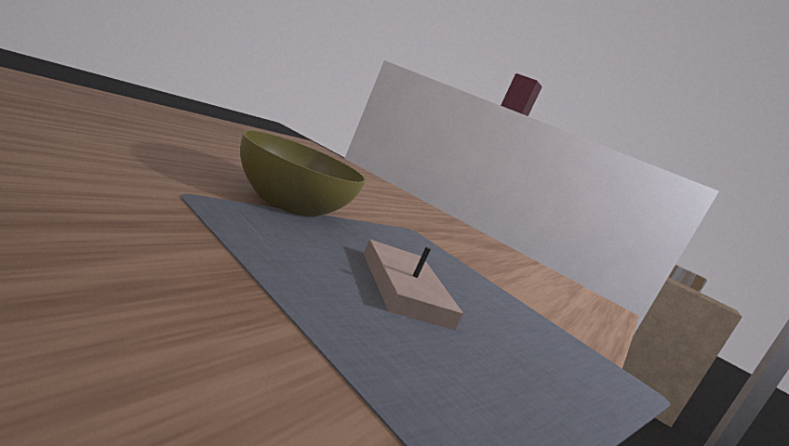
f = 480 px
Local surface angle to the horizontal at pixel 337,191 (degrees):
77
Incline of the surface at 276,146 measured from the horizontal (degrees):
80
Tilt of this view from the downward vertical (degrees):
77
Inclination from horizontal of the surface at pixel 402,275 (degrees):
0
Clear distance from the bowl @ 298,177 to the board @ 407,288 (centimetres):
4.5
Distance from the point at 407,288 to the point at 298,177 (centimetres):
12.9
